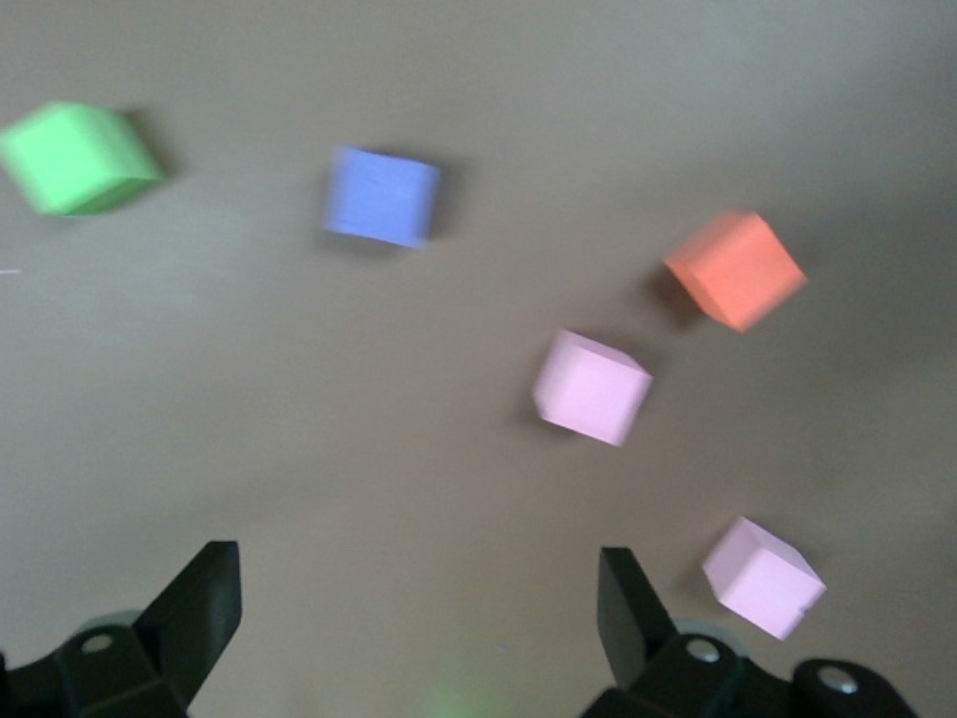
In the gripper frame, what is the left/right and up/down move toward the green cube @ column 77, row 159, in centimeters? It needs 25.7 cm left and 17.0 cm up.
Euclidean distance, fingertips → the orange block @ column 734, row 268, in centimeters? Around 37.6 cm, I'd say.
In a straight line, how far is the pink cube @ column 591, row 388 from the fingertips, in centimeters? 32.8 cm in a straight line.
How far is the green cube @ column 77, row 159 from me, looking through this camera, in centimeters? 42.3 cm or so.
